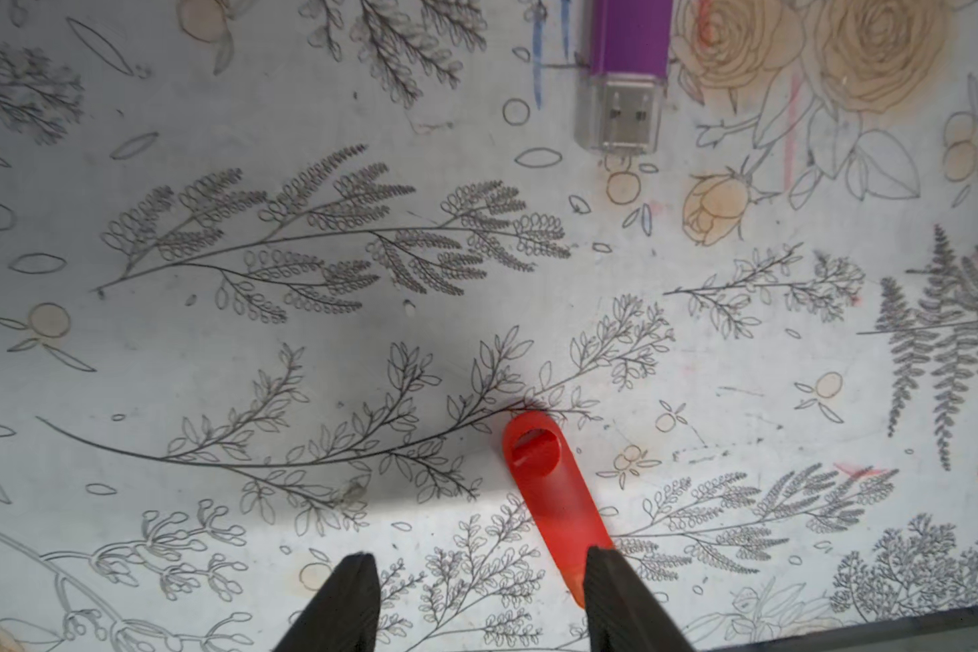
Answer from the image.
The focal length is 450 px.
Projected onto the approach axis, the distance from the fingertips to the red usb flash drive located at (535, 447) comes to 2.7 centimetres.
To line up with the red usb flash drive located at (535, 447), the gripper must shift right.
